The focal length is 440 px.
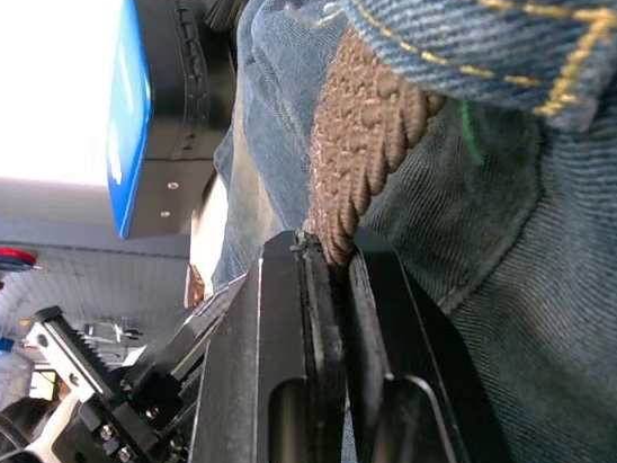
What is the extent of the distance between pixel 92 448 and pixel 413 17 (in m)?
0.169

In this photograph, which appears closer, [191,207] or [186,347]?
[186,347]

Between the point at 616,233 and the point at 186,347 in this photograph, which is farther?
the point at 186,347

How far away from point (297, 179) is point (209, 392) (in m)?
0.113

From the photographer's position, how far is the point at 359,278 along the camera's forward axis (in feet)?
0.237

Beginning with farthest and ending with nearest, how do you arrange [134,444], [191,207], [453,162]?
1. [191,207]
2. [134,444]
3. [453,162]

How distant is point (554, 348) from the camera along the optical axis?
7.6 cm

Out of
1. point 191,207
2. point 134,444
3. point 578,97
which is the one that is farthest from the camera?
point 191,207

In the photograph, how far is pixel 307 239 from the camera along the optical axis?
0.083 metres

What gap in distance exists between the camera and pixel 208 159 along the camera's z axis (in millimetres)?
493

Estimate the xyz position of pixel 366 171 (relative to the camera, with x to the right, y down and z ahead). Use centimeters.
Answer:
(0.9, -0.9, 6.6)

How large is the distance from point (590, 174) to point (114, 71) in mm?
616

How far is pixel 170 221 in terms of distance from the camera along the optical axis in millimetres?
619

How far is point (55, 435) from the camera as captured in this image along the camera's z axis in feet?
0.509

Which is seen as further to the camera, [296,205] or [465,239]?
[296,205]

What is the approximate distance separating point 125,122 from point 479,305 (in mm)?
512

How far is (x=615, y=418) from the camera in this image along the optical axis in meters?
0.071

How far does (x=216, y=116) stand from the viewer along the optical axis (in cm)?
44.5

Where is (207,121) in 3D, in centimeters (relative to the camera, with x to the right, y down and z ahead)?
(-10.3, -11.2, 44.3)

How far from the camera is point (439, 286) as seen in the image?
0.098 meters

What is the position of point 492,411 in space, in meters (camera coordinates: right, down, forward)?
(0.025, 0.024, 0.060)

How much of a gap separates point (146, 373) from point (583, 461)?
0.137 meters

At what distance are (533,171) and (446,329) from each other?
33 millimetres
